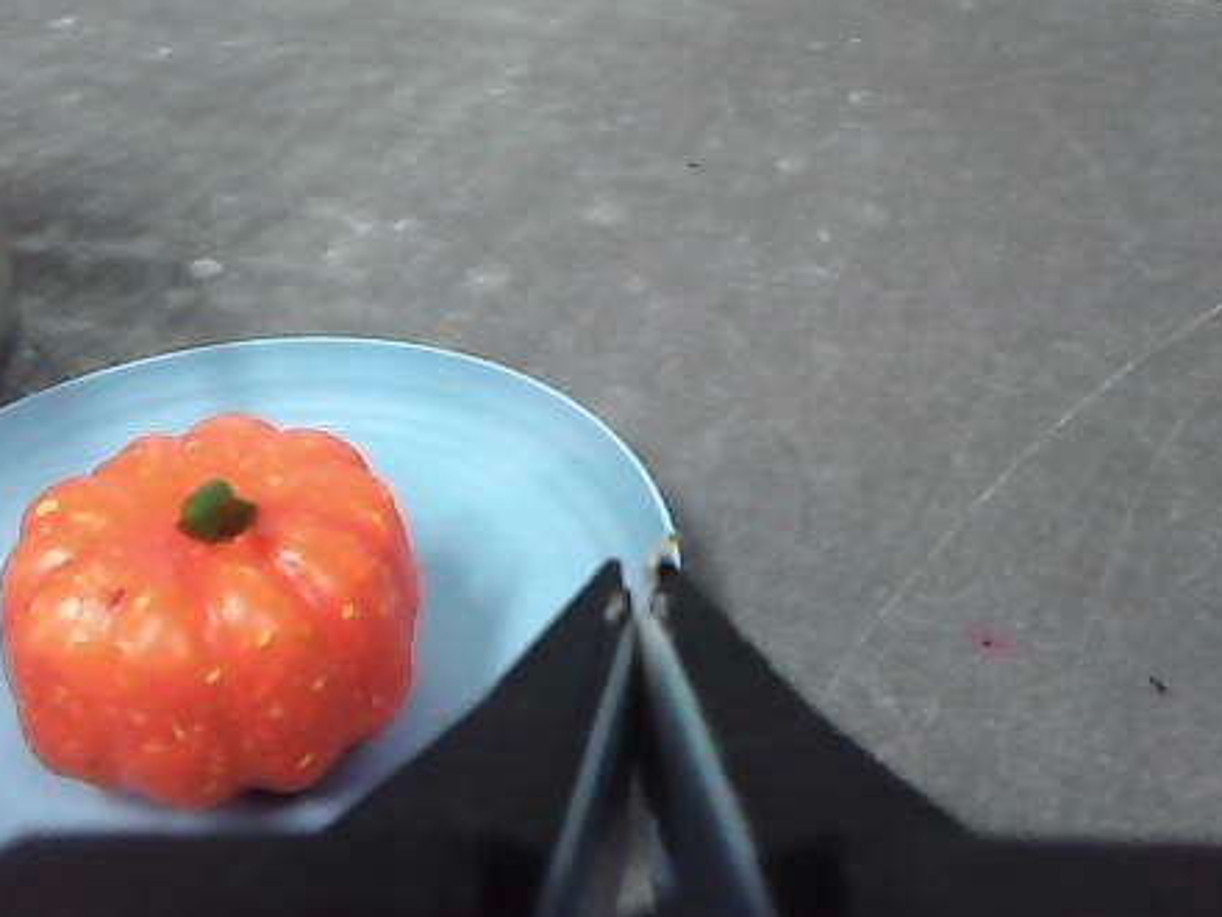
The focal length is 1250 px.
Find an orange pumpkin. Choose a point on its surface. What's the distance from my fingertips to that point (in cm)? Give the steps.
Where the fingertips would meet: pixel (638, 590), depth ~ 13.4 cm
Orange pumpkin: pixel (206, 590), depth ~ 22.9 cm
Forward = object depth - fingertip depth = 22.9 - 13.4 = 9.5 cm
Right of the fingertips ~ -7.9 cm
Down from the fingertips ~ 1.8 cm
Distance = sqrt(forward**2 + right**2 + down**2) = sqrt(9.5**2 + (-7.9)**2 + 1.8**2) = 12.5 cm
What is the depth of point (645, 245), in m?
0.460
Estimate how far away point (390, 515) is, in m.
0.258
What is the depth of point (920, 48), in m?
0.629
